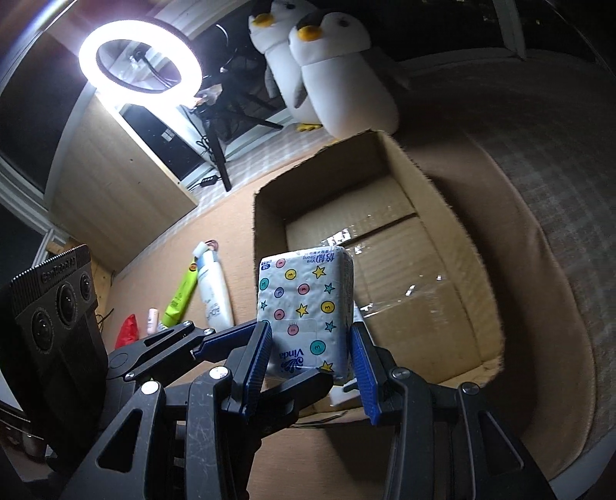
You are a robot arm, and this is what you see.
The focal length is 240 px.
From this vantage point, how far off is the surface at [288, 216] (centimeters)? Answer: ~31.1 centimeters.
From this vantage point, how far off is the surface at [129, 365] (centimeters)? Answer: ~10.2 centimeters.
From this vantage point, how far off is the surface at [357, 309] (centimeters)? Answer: ~21.2 centimeters.
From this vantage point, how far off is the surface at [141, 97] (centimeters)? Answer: ~29.7 centimeters.
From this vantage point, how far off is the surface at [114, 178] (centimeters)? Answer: ~41.9 centimeters.
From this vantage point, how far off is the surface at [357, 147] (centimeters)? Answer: ~24.2 centimeters.
